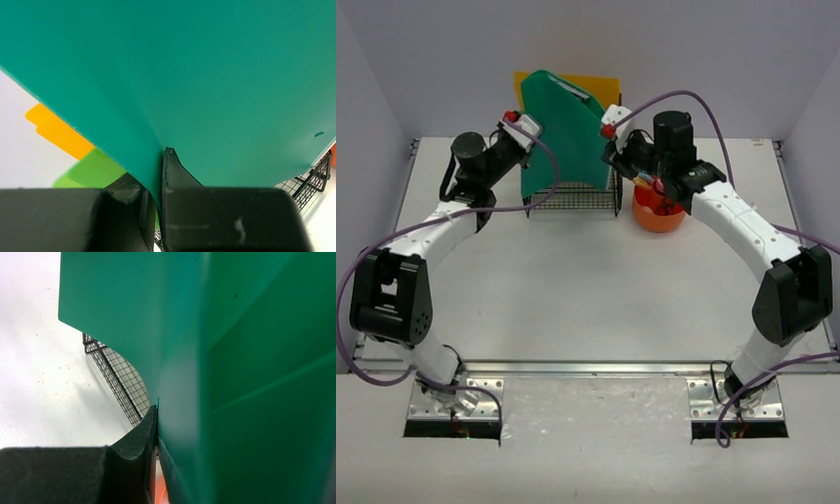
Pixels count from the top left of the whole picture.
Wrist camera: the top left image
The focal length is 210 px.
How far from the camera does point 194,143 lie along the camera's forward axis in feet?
0.487

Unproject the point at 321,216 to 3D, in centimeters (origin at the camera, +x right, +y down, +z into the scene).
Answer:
(24.5, 14.5, 32.9)

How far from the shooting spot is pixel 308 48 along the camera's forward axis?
0.415 feet

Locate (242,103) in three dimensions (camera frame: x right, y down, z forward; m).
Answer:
(0.048, -0.015, 0.138)

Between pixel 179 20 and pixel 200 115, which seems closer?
pixel 179 20

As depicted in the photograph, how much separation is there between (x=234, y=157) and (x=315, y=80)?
80 mm

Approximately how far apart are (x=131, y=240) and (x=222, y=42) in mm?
99

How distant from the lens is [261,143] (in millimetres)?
177

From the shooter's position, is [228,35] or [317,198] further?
[317,198]

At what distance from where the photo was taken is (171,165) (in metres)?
0.108

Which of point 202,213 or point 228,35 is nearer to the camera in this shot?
point 202,213

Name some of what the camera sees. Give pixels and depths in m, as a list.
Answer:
- folder (212, 78): 0.121 m

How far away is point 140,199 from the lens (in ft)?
0.245

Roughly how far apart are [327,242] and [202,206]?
1.289ft

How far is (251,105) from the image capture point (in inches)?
5.59

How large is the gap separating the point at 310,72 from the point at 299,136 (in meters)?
0.073

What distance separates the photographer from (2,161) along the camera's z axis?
34.9cm

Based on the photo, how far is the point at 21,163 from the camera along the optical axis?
367mm
